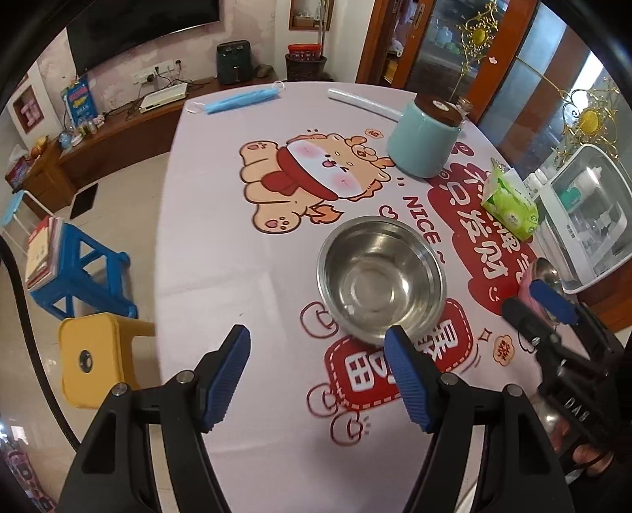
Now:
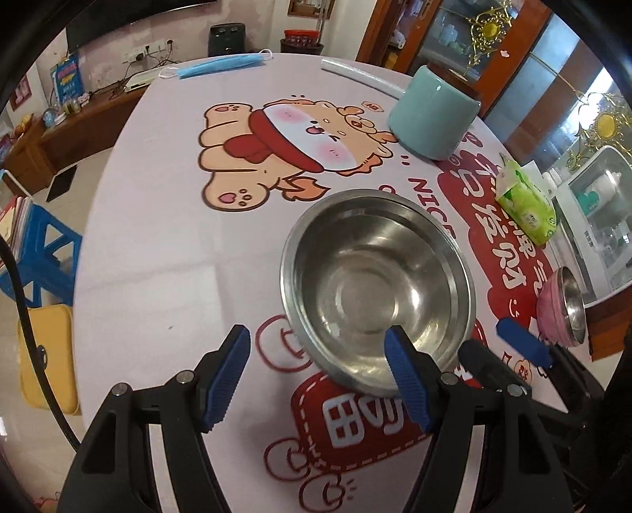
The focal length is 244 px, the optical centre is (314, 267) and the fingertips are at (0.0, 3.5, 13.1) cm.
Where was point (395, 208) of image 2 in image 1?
[389, 227]
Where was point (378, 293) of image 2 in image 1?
[379, 285]
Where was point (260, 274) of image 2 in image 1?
[301, 277]
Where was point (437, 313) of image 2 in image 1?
[420, 296]
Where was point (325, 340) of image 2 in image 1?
[346, 317]
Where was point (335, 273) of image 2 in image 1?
[349, 273]
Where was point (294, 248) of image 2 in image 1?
[323, 259]
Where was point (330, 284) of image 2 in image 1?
[347, 280]
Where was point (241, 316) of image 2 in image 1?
[291, 304]
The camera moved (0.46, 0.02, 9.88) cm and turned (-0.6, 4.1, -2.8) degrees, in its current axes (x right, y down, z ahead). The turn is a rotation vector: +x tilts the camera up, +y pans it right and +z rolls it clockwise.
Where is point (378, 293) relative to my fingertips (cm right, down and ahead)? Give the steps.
Same point in image 1: (379, 285)
Lens distortion: small
With the camera's turn undone = (379, 285) rotated by (0.6, -4.1, 2.8) degrees = (360, 285)
Disparity in x = 360 - 378 = -18 px
Pixels from centre = 360 - 314 = 46 px
Depth = (focal length * move right - pixels from centre * move ahead) / disparity = (244 * 0.46 - 46 * 9.88) / (-18) = (112.24 - 454.48) / (-18) = -342.24 / (-18) = 19.0 cm
Right of the camera = (x - centre x) * depth / focal length = (378 - 314) * 19.0 / 244 = 5.0 cm
Down from the camera = (y - centre y) * depth / focal length = (293 - 267) * 19.0 / 244 = 2.0 cm
Offset = (right, down, depth) - fingertips = (5.0, 2.0, 19.0) - (0.0, 3.5, 13.1) = (5.0, -1.5, 5.9) cm
Between the fingers? no
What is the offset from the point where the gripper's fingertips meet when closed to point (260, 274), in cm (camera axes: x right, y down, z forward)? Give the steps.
Same point in image 1: (301, 277)
Lens distortion: small
With the camera's turn undone = (301, 277) rotated by (0.6, -4.1, 2.8) degrees = (283, 273)
Disparity in x = 283 - 260 = 23 px
Pixels from centre = 283 - 314 = -31 px
Depth = (focal length * move right - pixels from centre * move ahead) / disparity = (244 * 0.46 - (-31) * 9.88) / 23 = (112.24 - (-306.28)) / 23 = 418.52 / 23 = 18.2 cm
Right of the camera: about -4.2 cm
Down from the camera: about 0.5 cm
Offset = (right, down, depth) - fingertips = (-4.2, 0.5, 18.2) - (0.0, 3.5, 13.1) = (-4.2, -3.0, 5.1) cm
Between the fingers? no
